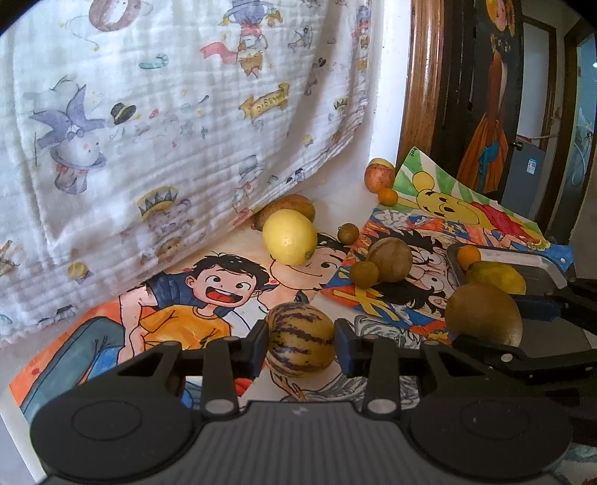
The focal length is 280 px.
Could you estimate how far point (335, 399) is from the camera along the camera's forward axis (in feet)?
0.537

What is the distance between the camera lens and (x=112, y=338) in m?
0.176

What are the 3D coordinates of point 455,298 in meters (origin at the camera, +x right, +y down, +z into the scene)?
(0.107, 0.028, 0.171)

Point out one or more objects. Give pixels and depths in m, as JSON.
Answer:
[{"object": "kiwi", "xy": [483, 313], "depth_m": 0.149}, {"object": "striped yellow-and-purple melon", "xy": [299, 338], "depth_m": 0.136}]

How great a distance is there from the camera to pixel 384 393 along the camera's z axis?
0.210 feet

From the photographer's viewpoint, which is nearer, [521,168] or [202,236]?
[202,236]

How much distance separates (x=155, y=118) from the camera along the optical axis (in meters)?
0.154

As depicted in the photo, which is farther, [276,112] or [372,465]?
[276,112]

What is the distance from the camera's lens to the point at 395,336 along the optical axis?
0.700 feet

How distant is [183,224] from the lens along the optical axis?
8.60 inches

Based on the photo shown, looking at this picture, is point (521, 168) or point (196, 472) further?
point (521, 168)

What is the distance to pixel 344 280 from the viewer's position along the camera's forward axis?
279mm

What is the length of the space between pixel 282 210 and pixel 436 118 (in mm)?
473

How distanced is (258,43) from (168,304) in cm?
25.0

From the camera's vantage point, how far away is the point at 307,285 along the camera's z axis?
0.270 metres

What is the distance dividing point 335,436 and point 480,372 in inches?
2.03

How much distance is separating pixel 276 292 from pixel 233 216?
9.0cm

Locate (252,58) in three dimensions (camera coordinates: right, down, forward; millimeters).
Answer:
(-44, -179, 197)
